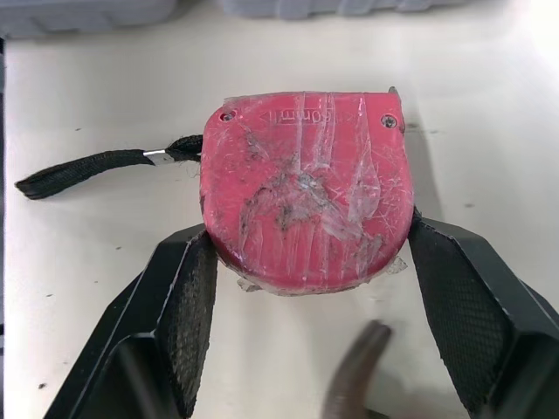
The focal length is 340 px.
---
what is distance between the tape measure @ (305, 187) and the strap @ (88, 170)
3.2 in.
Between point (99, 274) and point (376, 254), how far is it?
3.8 in.
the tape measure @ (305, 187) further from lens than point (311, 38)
No.
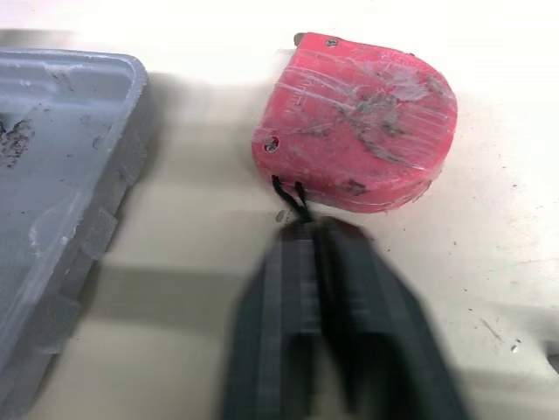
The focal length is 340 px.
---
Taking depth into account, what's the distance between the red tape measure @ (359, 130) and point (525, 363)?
2.8 in.
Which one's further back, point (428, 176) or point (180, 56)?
Point (180, 56).
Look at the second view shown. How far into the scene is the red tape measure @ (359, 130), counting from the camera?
3.9 in.
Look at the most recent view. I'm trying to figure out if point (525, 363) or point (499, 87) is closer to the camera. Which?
Point (525, 363).
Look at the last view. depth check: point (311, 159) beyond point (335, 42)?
No.
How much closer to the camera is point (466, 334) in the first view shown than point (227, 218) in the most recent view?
1.4 in.
